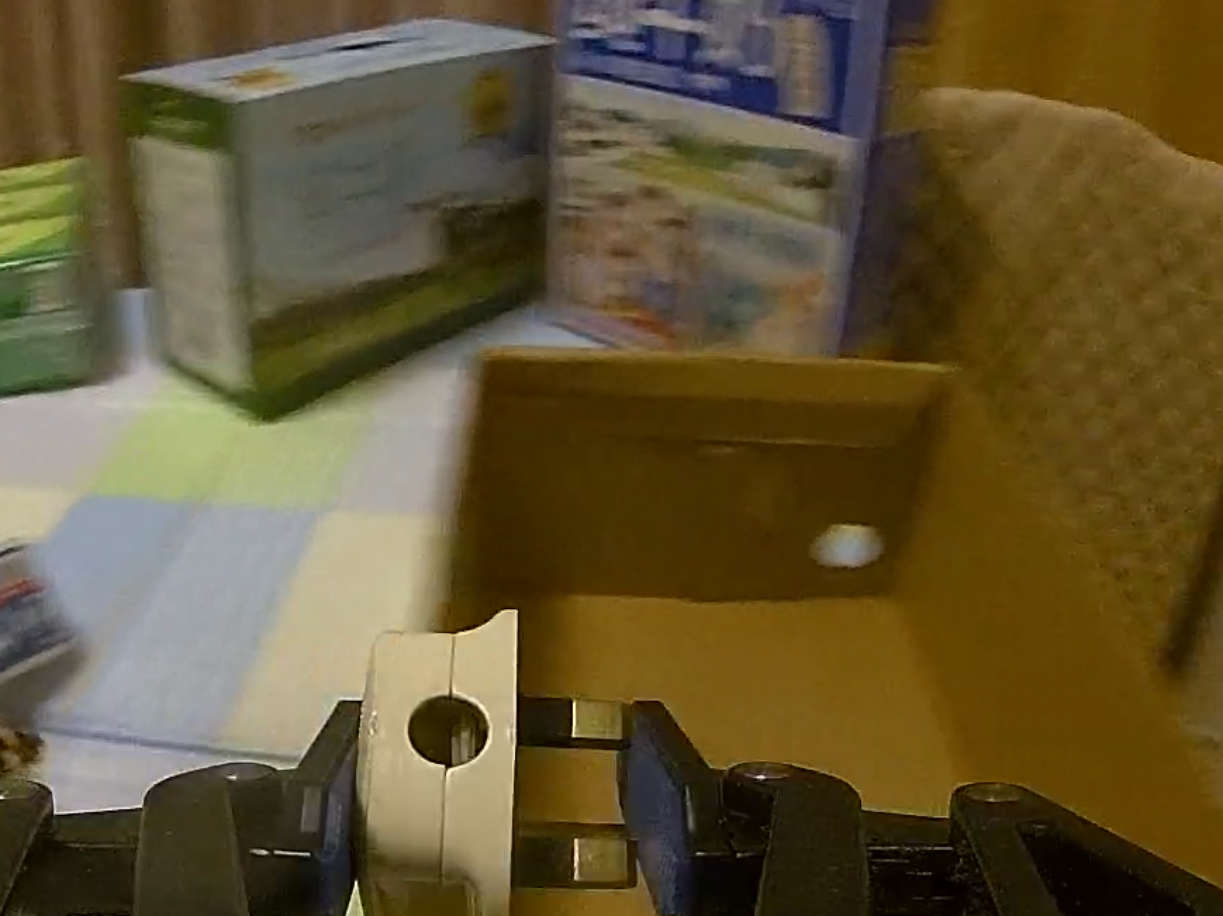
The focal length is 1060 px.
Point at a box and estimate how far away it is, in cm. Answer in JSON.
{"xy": [341, 200], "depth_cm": 61.6}
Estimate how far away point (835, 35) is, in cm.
52.8
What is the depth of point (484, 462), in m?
0.460
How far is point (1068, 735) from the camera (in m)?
0.313
